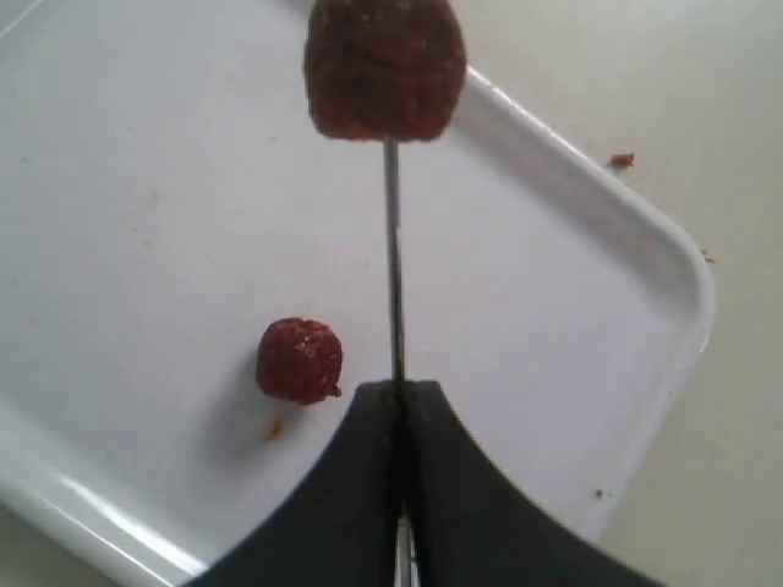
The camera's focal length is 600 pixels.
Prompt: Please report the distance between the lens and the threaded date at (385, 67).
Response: Approximately 9.3cm

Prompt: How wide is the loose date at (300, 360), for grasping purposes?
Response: Approximately 2.5cm

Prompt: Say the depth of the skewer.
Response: Approximately 20.8cm

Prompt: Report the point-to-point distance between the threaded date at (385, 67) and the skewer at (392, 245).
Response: Approximately 11.8cm

